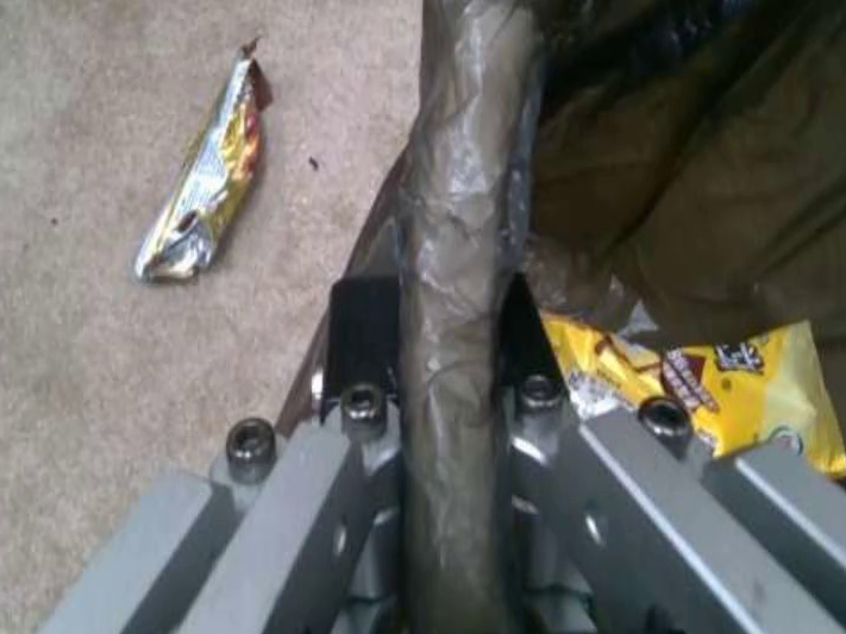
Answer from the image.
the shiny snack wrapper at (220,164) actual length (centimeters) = 18.5
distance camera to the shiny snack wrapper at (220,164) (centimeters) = 49.0
